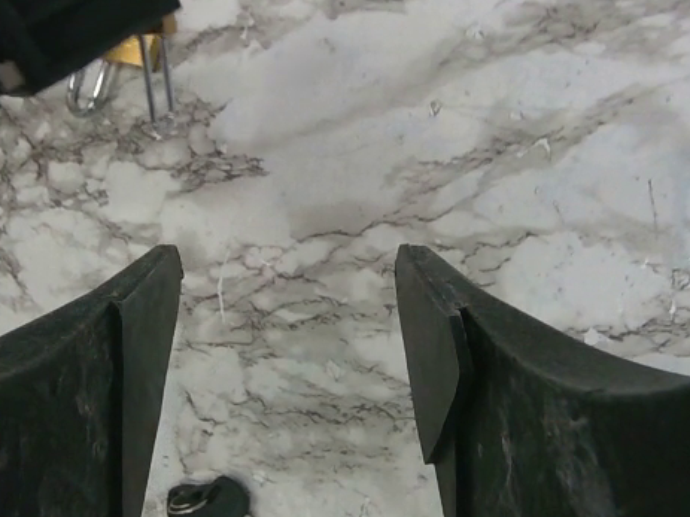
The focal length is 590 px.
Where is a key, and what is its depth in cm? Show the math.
Pixel: (203, 510)
Opposite edges: (167, 507), (249, 507)
Size in pixels = 249 - 167 = 82 px
Actual size ≈ 4.3 cm
Depth = focal length * actual size / size in pixels = 590 * 4.3 / 82 = 30.9 cm
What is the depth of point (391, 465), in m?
0.275
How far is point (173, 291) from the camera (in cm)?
14.3
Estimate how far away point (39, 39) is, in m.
0.218
